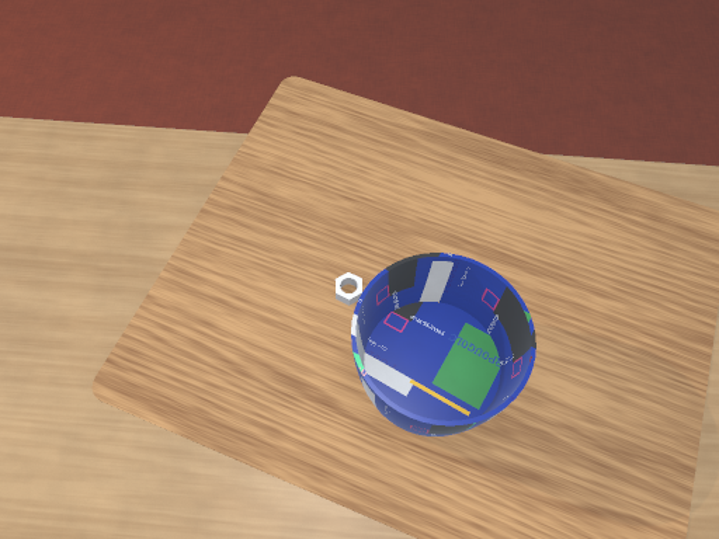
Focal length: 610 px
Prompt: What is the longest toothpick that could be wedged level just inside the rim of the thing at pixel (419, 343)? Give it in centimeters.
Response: 14.0

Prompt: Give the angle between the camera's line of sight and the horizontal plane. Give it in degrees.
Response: 62

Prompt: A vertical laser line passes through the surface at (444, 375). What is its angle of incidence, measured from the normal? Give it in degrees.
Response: 0

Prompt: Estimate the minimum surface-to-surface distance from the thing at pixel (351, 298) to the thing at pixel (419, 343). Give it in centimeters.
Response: 2.6

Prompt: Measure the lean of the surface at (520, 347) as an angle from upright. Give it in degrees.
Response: 5

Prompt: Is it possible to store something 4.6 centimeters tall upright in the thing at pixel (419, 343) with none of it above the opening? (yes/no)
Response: Yes.

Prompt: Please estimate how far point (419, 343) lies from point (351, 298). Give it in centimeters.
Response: 7.6

